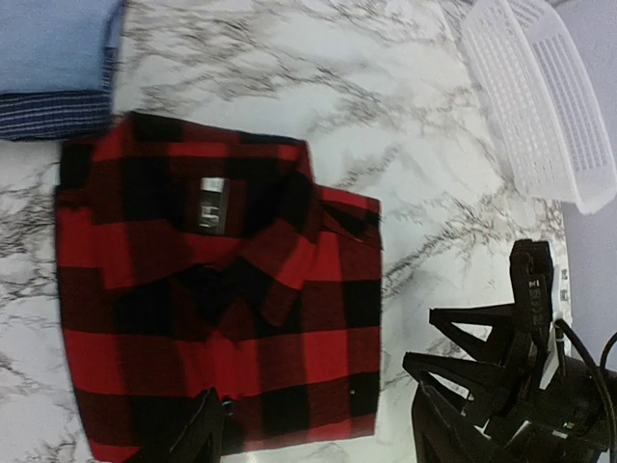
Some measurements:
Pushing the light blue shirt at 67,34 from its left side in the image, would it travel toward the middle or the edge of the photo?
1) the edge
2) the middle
2)
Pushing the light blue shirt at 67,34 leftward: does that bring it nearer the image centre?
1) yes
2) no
2)
